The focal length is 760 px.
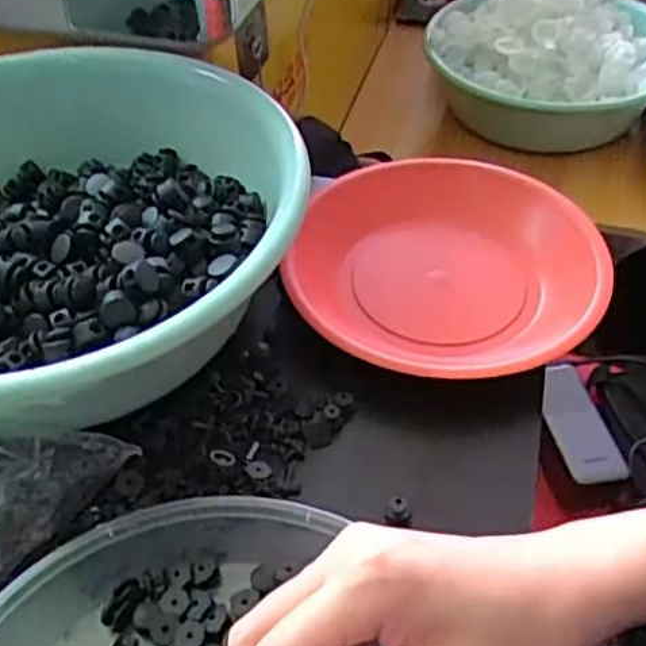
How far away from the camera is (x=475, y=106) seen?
928mm

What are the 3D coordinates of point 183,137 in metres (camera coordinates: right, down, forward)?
(-0.098, -0.130, 0.529)

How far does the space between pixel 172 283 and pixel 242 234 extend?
6.3cm

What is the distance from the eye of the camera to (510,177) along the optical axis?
1.736 ft

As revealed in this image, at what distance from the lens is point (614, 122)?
3.115ft

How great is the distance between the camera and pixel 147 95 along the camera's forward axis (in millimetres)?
522

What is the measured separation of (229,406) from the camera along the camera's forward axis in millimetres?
419

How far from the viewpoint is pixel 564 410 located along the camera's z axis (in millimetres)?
719

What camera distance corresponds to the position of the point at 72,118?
0.525 m

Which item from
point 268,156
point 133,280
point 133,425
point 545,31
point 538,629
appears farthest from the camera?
point 545,31

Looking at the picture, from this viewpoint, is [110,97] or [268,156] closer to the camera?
[268,156]

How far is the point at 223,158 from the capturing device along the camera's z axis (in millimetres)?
513

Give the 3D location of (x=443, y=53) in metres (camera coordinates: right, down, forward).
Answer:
(0.157, -0.351, 1.001)

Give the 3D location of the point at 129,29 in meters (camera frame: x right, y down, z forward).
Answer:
(-0.135, -0.205, 0.526)

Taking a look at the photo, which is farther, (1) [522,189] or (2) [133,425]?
(1) [522,189]

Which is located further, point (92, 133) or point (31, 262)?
point (92, 133)

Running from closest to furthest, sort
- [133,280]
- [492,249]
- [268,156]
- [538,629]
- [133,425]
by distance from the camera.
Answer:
[538,629] → [133,280] → [133,425] → [268,156] → [492,249]

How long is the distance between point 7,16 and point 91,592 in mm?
430

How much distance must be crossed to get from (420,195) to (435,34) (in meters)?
0.554

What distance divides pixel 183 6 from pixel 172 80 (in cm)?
4.9

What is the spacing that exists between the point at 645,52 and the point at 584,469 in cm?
59.8

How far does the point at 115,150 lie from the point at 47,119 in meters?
0.050

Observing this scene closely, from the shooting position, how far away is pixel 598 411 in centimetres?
73.0
